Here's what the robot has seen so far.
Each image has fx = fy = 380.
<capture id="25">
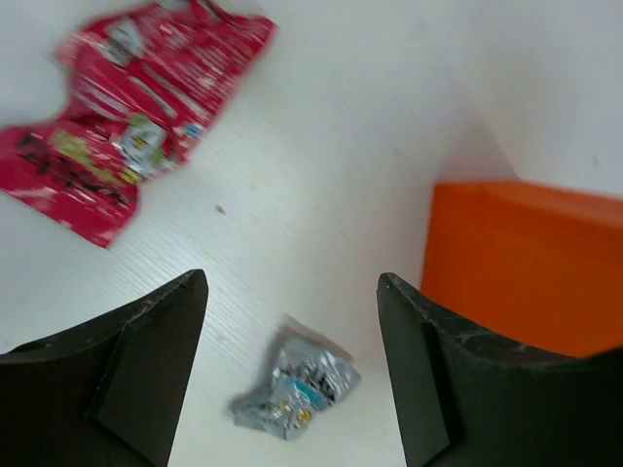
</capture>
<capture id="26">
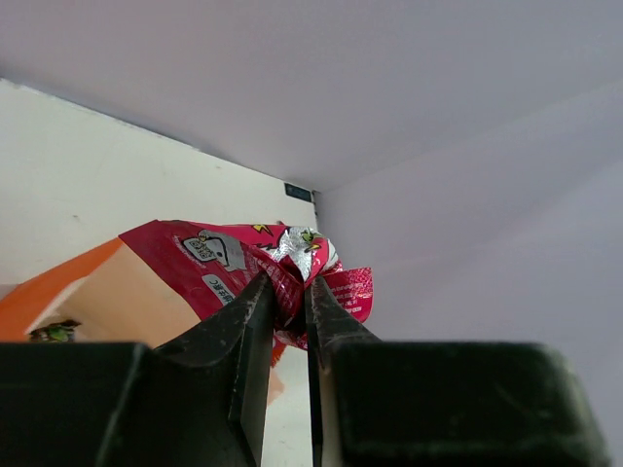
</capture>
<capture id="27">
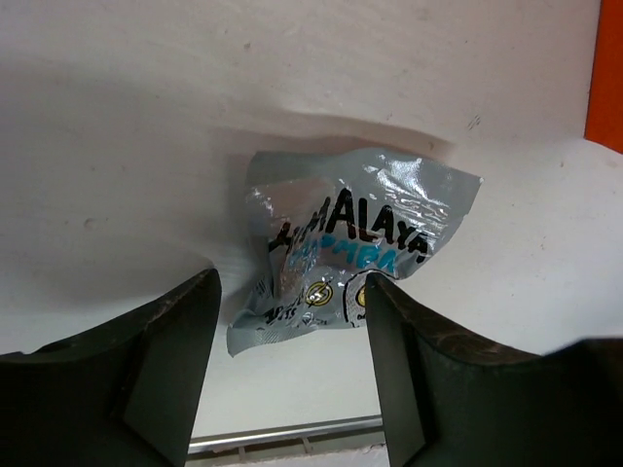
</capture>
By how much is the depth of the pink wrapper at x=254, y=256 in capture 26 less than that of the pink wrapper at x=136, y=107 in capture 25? 8.4 centimetres.
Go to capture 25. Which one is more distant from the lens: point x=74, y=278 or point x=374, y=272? Point x=374, y=272.
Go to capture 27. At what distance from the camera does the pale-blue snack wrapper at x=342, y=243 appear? 14.8 centimetres.
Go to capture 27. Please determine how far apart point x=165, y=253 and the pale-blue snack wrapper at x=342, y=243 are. 6.5 centimetres.
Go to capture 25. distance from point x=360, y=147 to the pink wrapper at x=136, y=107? 16.4 centimetres.
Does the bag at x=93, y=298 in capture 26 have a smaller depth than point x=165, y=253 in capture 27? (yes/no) No.
